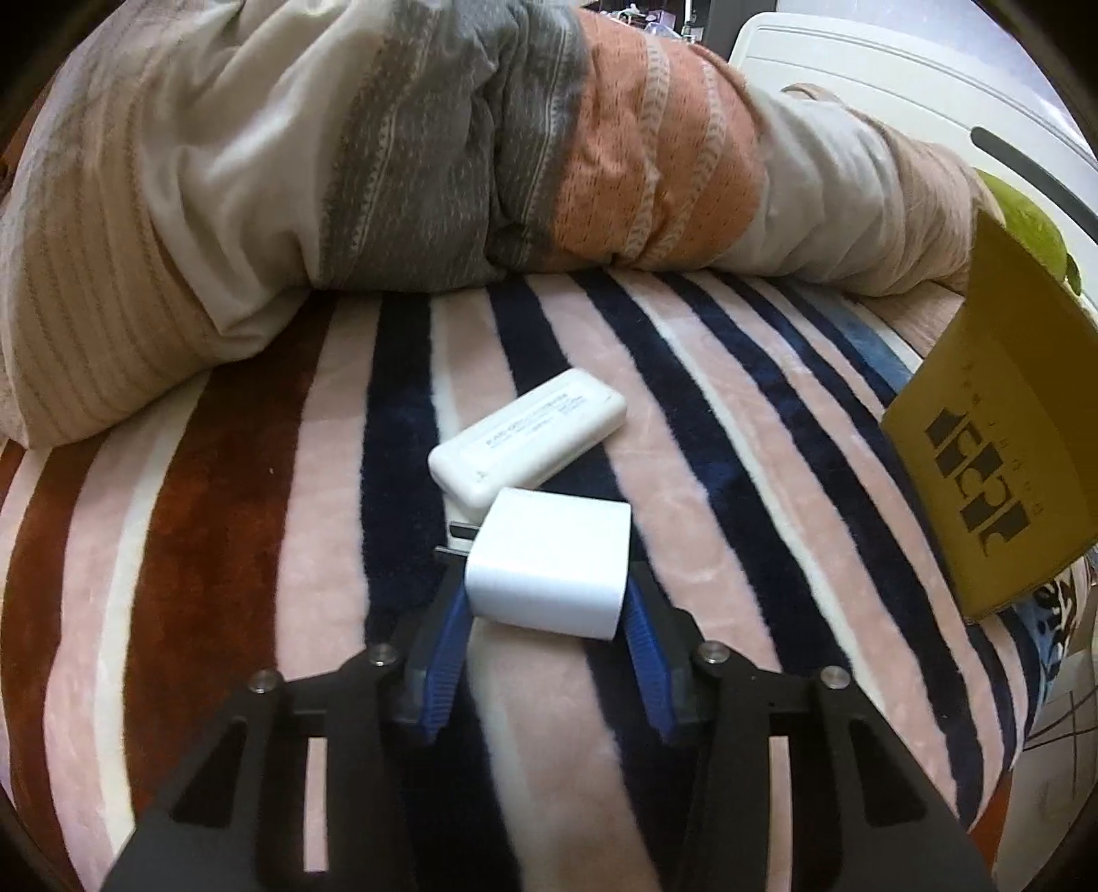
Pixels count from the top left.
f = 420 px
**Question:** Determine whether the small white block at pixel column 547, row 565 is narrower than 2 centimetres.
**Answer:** no

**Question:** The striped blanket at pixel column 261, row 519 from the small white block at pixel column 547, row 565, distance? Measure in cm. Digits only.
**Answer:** 11.6

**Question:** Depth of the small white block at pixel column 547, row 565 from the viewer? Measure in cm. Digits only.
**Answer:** 11.1

